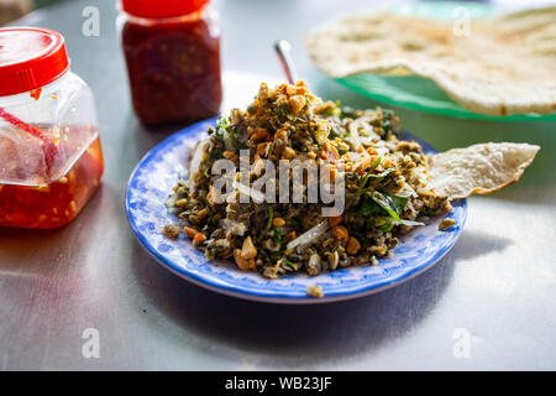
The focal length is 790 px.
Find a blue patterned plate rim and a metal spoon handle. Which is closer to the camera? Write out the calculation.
Blue patterned plate rim: at (253, 284), depth ≈ 41.9 cm
Metal spoon handle: at (287, 60), depth ≈ 61.8 cm
Depths: 41.9 < 61.8
Answer: blue patterned plate rim
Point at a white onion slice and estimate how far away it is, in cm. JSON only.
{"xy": [198, 159], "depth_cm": 50.5}
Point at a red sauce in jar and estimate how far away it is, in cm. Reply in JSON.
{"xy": [173, 68], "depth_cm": 58.4}
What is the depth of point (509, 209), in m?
0.530
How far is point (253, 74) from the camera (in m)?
0.710
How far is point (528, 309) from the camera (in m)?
0.453
